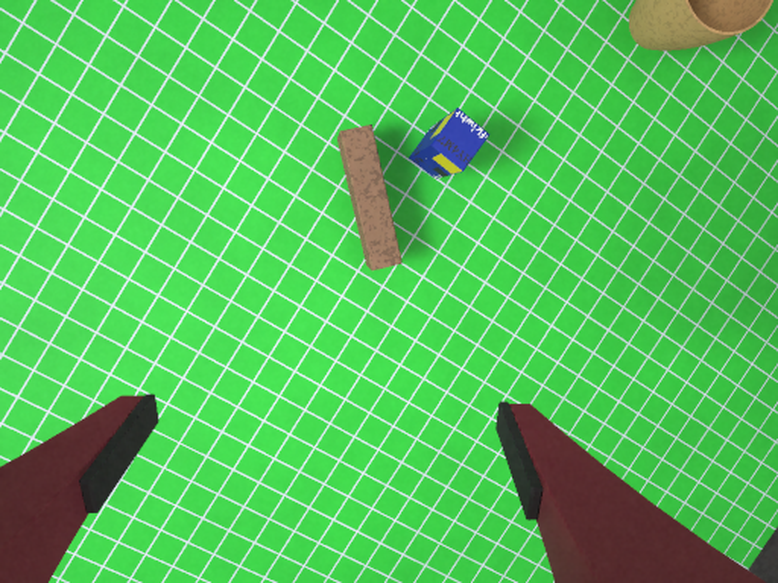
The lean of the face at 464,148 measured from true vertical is 90 deg.
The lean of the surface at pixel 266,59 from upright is 90 deg.
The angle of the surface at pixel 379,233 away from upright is 90 deg.
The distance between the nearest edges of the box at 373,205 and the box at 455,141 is 2.4 cm.
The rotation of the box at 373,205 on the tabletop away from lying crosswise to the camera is 77 deg.
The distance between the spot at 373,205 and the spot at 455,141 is 6.3 cm.
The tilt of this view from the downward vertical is 12 deg.
